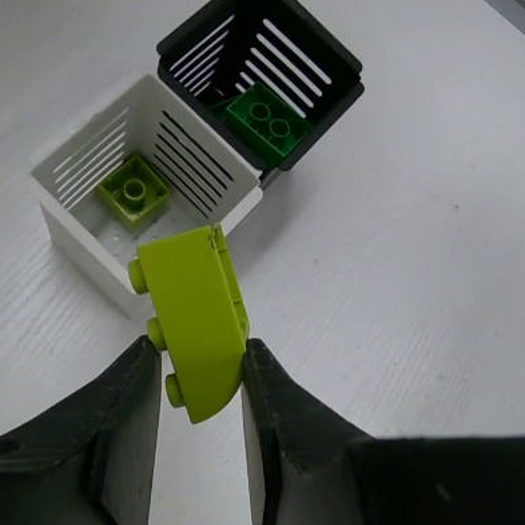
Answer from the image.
> If the camera had to dodge the white bin at pixel (140, 119), which way should it dodge, left or right?
Right
> Suppose you set the yellow-green lego at pixel (185, 270) and the black slatted bin at pixel (250, 62) one over the other. Which one could be fully concealed beneath the other, the yellow-green lego at pixel (185, 270) or the black slatted bin at pixel (250, 62)?
The yellow-green lego
> Claim one says the yellow-green lego at pixel (185, 270) is the smaller object; claim two says the black slatted bin at pixel (250, 62) is the smaller object. Which is right, claim two or claim one?
Claim one
